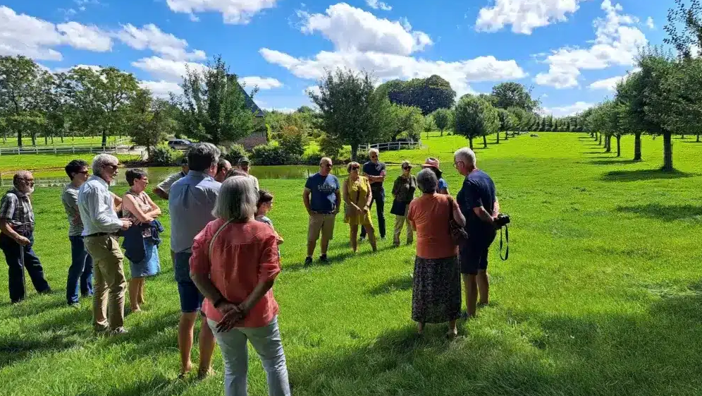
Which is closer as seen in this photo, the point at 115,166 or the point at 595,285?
the point at 115,166

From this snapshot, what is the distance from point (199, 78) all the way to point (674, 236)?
33704mm

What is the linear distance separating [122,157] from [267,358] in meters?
52.7

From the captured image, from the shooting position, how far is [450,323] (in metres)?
4.66

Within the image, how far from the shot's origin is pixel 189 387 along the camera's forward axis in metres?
3.77

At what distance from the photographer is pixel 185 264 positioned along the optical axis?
3926mm

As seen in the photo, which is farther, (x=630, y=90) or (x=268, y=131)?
(x=268, y=131)

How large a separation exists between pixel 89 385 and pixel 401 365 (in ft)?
9.50

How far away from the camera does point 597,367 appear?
3.76m

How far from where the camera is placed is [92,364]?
4.30 meters

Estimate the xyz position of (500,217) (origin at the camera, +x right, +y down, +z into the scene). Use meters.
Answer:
(1.79, 0.24, 5.06)

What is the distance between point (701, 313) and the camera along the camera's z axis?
497 cm

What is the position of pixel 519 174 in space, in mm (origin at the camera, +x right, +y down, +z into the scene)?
(10687, -1519, 26730)

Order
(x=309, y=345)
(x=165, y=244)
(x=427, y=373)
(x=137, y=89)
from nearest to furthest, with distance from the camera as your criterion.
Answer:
1. (x=427, y=373)
2. (x=309, y=345)
3. (x=165, y=244)
4. (x=137, y=89)

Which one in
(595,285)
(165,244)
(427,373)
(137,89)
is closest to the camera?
(427,373)

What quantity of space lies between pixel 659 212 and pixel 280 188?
52.5ft

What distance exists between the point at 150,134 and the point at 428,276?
48977mm

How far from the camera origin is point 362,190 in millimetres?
8820

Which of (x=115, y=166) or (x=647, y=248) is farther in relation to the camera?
(x=647, y=248)

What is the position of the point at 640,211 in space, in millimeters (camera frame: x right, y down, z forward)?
(8581, 396, 12518)

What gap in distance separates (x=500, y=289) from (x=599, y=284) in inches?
60.4

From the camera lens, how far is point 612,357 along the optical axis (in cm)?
392

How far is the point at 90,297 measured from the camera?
6685mm
